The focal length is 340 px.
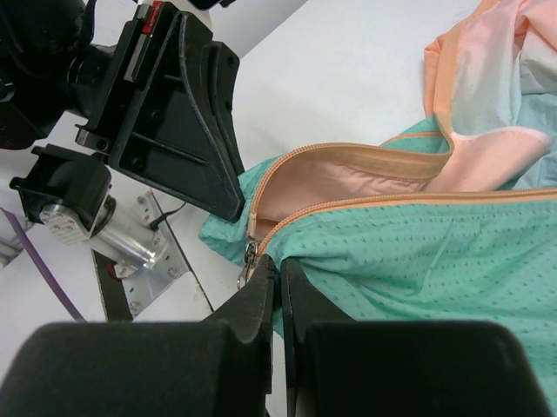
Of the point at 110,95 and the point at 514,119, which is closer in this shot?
the point at 110,95

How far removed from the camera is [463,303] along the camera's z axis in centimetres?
19.4

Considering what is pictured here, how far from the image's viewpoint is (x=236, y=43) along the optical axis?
0.727 m

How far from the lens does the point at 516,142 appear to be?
27.1 cm

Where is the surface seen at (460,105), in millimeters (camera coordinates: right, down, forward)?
(173, -103, 330)

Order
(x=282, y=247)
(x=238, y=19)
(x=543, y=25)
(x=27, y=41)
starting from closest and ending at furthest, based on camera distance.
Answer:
(x=282, y=247) → (x=27, y=41) → (x=543, y=25) → (x=238, y=19)

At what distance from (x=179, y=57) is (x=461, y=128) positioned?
0.260m

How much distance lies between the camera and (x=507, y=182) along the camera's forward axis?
0.884 ft

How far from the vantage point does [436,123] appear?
1.120 ft

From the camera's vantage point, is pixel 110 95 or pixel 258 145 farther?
pixel 258 145

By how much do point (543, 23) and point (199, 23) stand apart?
0.291m

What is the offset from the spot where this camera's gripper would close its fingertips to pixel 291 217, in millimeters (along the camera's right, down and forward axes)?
(6, -20, 14)

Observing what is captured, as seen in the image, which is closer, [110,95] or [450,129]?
[110,95]

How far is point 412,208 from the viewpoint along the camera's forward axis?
18.6cm

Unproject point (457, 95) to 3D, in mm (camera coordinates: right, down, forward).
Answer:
(174, -115, 338)

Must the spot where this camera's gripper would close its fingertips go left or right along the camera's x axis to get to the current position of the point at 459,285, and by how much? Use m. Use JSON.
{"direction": "right", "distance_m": 0.103}

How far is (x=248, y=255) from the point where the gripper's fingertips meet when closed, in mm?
25

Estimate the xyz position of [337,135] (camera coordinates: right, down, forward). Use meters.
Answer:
(0.067, -0.092, 0.421)

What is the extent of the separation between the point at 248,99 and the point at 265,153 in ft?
0.502

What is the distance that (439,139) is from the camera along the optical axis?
1.091 feet

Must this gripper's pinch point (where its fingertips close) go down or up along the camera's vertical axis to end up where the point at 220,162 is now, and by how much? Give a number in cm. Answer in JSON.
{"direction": "up", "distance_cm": 5.0}

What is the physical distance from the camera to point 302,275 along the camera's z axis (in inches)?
4.60

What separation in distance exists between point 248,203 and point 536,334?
0.179 metres

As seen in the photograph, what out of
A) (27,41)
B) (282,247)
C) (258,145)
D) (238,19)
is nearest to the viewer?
(282,247)

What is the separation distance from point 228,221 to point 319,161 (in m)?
0.061

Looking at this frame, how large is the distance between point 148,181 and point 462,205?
0.185m

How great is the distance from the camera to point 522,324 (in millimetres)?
195
